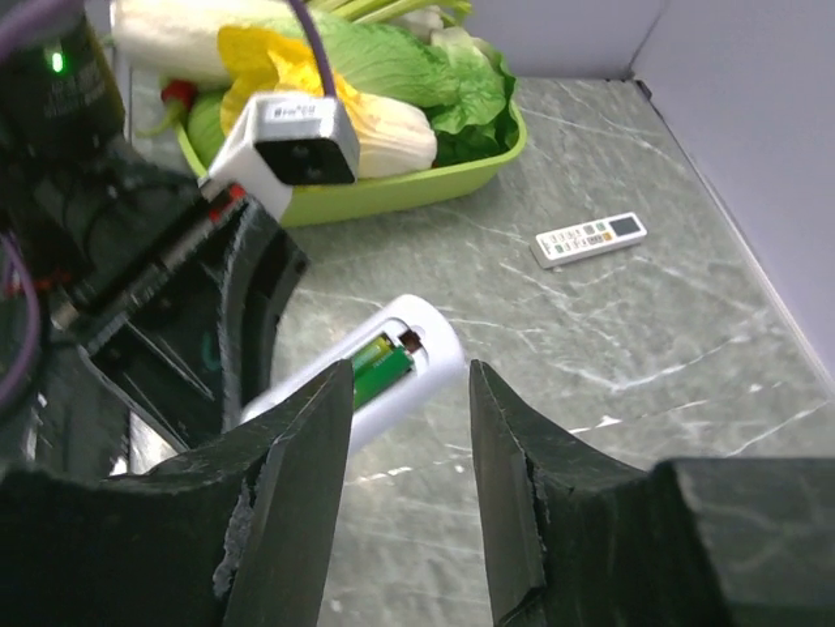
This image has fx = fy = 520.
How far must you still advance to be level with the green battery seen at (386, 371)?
3.6 cm.
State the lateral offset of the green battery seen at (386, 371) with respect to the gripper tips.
Left: 1.2 cm.
